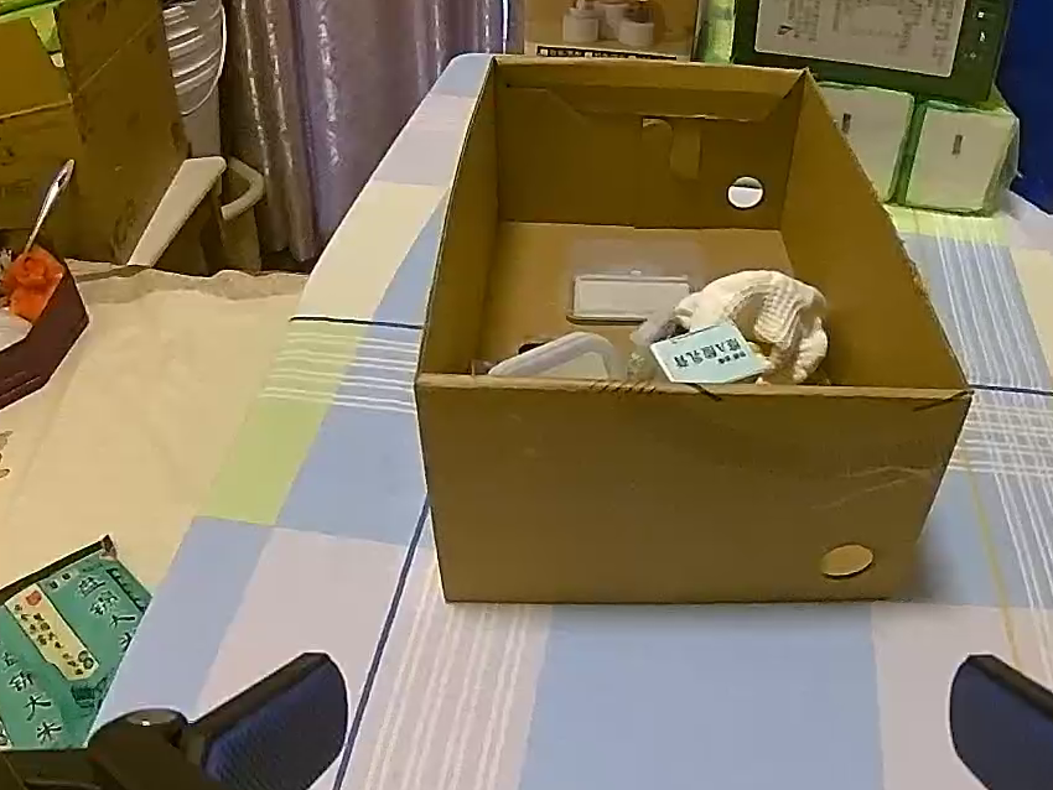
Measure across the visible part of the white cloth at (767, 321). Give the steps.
Physical size ~ 7.5 cm
Edge pixels: (706, 285), (824, 354)
Size in the image = sqrt((824 - 706)**2 + (354 - 285)**2) = 137 px
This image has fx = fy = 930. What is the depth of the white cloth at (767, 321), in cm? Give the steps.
Depth = focal length * physical size / size in the image = 930 * 7.5 / 137 = 50.9 cm
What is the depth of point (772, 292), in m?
0.469
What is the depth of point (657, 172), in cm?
62.0
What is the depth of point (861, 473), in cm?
36.2
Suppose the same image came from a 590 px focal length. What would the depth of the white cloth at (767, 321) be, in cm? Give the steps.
Depth = focal length * physical size / size in the image = 590 * 7.5 / 137 = 32.3 cm
